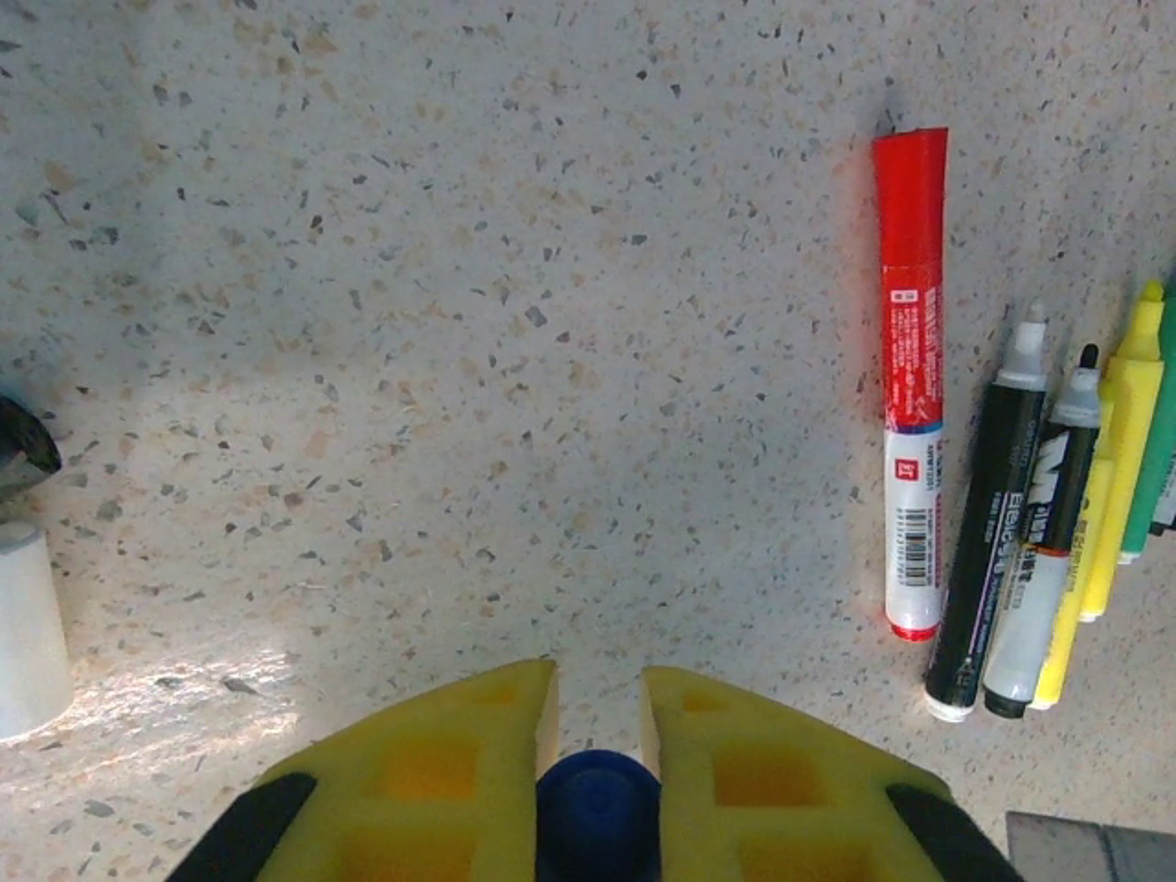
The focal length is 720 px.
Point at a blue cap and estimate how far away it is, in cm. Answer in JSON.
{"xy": [598, 818], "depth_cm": 7.5}
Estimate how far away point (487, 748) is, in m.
0.068
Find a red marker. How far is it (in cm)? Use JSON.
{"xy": [915, 370], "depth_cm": 18.3}
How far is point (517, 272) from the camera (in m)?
0.142
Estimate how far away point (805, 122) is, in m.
0.164
